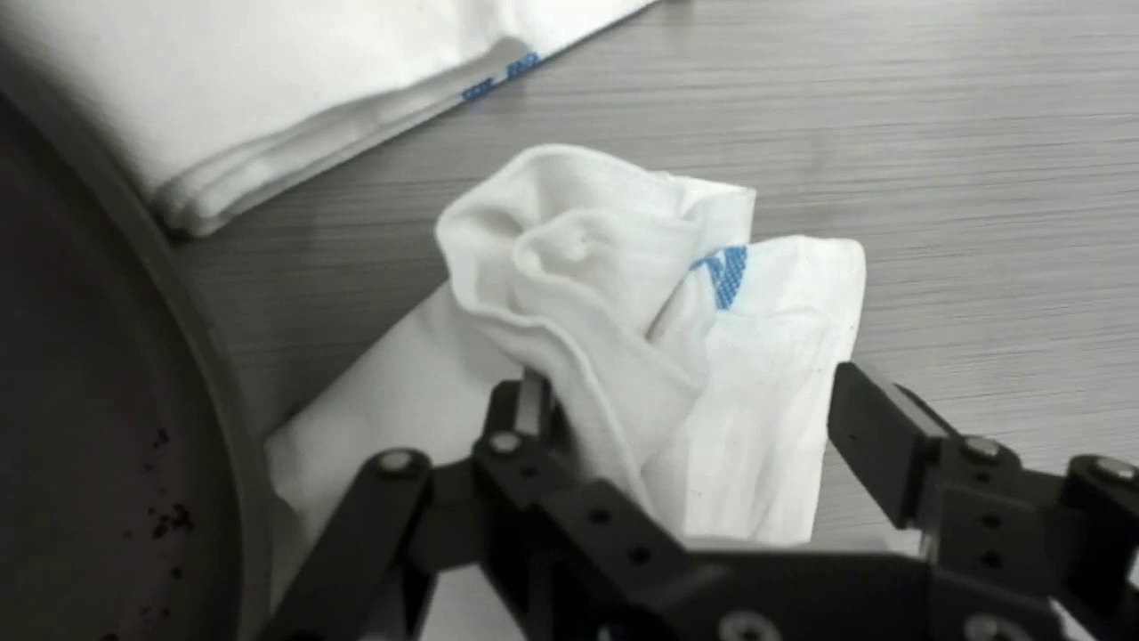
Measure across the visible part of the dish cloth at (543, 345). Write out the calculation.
Actual span ≈ 15.0 cm
Endpoints: (374, 346), (852, 344)
Apparent span = √((852 - 374)² + (346 - 344)²) = 478 px
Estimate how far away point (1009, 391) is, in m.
0.25
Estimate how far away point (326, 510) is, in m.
0.20
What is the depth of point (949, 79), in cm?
21.2
